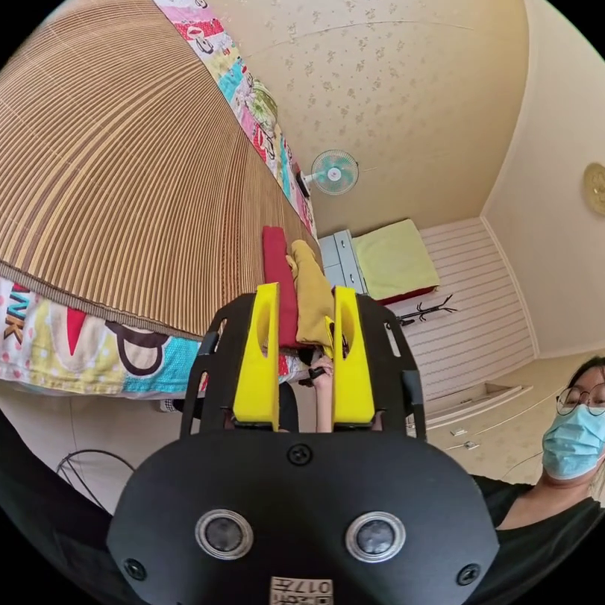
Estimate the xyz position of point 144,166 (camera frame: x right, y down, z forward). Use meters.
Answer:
(-0.259, -0.214, 0.241)

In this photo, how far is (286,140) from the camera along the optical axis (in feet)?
4.773

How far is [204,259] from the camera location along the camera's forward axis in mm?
385

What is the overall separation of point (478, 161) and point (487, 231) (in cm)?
144.8

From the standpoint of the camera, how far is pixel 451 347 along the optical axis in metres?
2.404

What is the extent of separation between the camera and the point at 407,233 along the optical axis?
254.3 centimetres

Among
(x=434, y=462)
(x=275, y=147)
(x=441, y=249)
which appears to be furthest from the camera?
(x=441, y=249)

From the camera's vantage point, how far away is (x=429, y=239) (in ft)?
9.281

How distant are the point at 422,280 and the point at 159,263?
264.4cm

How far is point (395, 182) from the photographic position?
2.016 meters

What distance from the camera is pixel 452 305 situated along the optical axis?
98.80 inches

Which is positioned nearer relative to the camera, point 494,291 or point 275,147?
point 275,147

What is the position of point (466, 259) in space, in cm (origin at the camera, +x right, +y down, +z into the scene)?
(250.1, -63.2, 259.4)

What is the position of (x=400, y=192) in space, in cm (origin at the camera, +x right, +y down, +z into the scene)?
(118.0, -131.7, 215.9)

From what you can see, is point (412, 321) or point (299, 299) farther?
point (412, 321)

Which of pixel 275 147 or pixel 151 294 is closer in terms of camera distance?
pixel 151 294

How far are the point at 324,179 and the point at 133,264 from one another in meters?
1.711

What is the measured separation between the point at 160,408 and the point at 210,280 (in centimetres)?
75.7

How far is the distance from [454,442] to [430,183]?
2.671 metres

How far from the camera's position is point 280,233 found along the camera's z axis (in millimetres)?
663

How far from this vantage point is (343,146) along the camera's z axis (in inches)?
61.74

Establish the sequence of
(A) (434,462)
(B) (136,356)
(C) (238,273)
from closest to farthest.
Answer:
1. (A) (434,462)
2. (B) (136,356)
3. (C) (238,273)

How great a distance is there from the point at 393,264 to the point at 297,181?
1.587 meters
